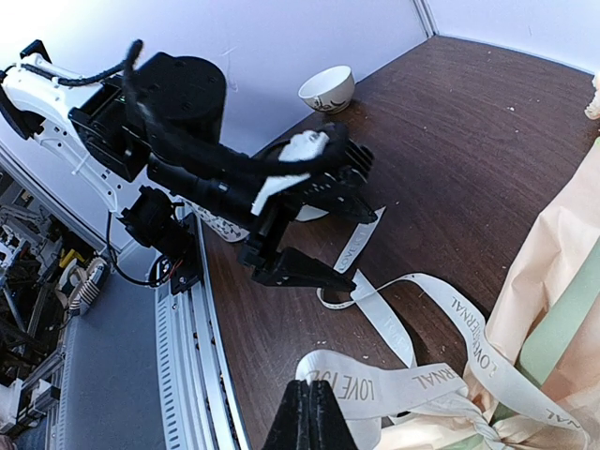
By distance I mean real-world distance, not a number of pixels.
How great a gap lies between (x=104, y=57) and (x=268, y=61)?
1.172ft

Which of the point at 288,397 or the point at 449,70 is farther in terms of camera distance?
the point at 449,70

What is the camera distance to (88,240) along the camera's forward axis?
26.85 inches

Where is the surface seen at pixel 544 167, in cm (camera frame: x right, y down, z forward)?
(28.5, -6.6, 30.0)

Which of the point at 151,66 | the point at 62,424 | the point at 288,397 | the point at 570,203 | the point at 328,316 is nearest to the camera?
the point at 288,397

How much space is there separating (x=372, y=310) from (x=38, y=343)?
405.3cm

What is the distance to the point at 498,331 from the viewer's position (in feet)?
0.602

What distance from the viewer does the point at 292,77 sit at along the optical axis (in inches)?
26.28

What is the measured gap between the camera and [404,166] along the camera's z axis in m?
0.425

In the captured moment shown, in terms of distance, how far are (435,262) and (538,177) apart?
0.165m

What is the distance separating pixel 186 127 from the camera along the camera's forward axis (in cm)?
17.4

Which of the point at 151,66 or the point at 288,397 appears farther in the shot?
the point at 151,66

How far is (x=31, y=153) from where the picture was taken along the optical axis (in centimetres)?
53.9

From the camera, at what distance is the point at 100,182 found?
0.402 m

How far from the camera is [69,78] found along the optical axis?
0.243 m

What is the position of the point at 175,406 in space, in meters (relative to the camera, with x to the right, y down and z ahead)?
(-0.171, 0.244, 0.351)

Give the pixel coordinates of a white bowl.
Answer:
(329, 87)

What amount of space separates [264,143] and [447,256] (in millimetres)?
534
